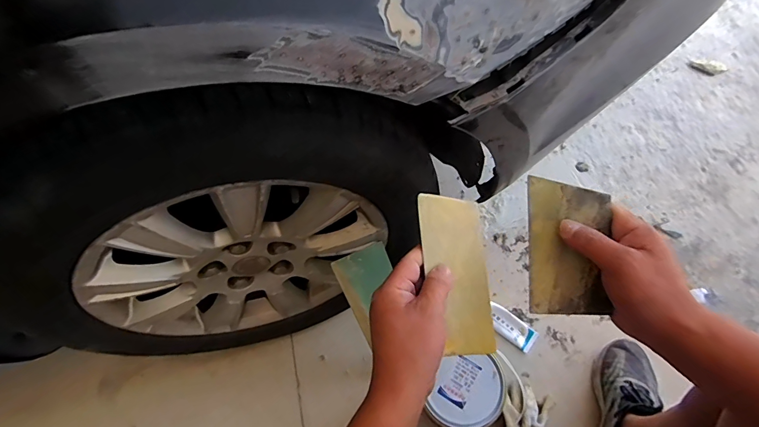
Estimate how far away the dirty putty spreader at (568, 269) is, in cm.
38.2
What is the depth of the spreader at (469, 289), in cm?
40.8
